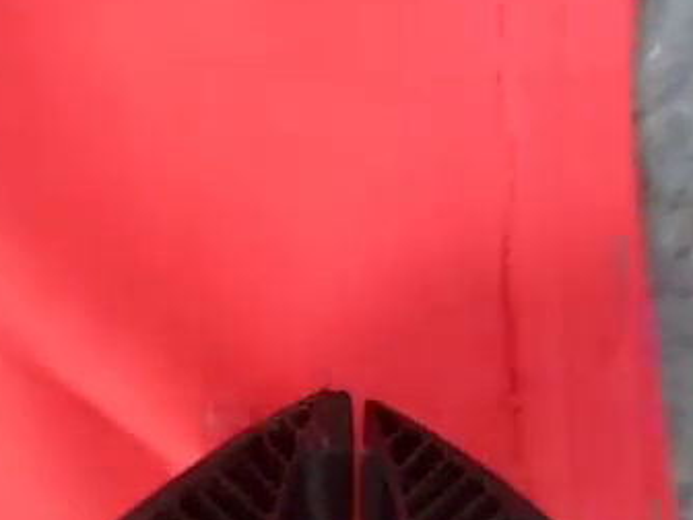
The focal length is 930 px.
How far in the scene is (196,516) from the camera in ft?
0.347

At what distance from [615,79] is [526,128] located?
0.014 metres

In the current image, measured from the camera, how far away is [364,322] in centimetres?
13.2

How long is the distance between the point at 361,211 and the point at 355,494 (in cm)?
3.8

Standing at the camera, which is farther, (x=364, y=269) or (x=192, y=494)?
(x=364, y=269)

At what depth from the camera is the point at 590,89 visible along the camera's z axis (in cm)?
12.4

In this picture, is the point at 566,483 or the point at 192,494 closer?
the point at 192,494

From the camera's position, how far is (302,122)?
0.427 feet

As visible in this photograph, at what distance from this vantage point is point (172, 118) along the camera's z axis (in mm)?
133

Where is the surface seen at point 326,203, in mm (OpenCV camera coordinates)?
(-3, -8, 131)

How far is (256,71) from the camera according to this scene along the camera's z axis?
0.130m

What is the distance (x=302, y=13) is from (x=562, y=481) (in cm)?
7.5

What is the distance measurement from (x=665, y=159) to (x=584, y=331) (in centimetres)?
2.7

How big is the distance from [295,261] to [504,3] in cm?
4.6

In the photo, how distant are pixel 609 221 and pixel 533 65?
0.94 inches

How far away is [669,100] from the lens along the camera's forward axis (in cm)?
12.7

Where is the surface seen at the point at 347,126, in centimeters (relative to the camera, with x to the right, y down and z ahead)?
(0.0, -1.8, 12.9)

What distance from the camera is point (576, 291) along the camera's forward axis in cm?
12.7

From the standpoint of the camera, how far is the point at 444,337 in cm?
13.0

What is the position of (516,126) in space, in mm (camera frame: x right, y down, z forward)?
(23, -18, 126)
